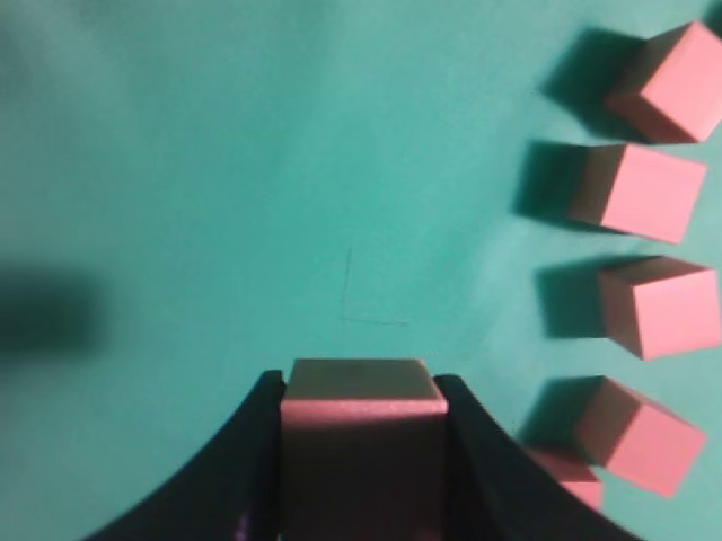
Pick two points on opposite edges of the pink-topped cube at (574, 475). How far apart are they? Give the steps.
True size ≈ 2.9 cm
Opposite edges: (544, 448), (601, 499)
Size in pixels = √((601 - 544)² + (499 - 448)²) = 76 px
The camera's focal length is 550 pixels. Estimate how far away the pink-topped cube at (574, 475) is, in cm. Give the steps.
Distance from the camera = focal length × true size / size in pixels = 550 × 2.9 / 76 = 21.0 cm
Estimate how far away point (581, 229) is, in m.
0.226
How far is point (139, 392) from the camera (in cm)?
22.9
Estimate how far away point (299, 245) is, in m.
0.222
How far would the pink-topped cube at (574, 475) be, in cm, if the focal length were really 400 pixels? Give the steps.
Distance from the camera = focal length × true size / size in pixels = 400 × 2.9 / 76 = 15.3 cm
